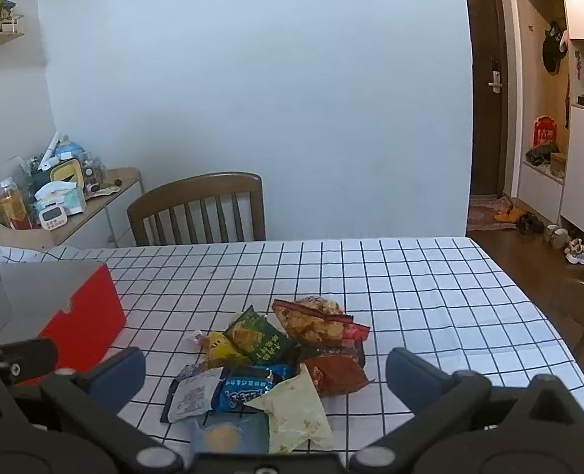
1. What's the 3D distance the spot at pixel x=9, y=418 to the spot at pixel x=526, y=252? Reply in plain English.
The distance is about 2625 millimeters.
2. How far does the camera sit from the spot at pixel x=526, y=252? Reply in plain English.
About 2121 millimeters from the camera.
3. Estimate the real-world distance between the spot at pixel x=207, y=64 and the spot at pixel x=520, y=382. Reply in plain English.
That's roughly 1254 millimeters.
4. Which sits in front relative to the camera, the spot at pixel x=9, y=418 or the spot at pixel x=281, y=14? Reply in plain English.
The spot at pixel x=9, y=418 is in front.
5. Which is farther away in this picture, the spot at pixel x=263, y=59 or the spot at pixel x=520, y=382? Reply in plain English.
The spot at pixel x=263, y=59, I'd say.
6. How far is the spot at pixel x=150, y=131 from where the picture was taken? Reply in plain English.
It's about 1275 millimeters away.
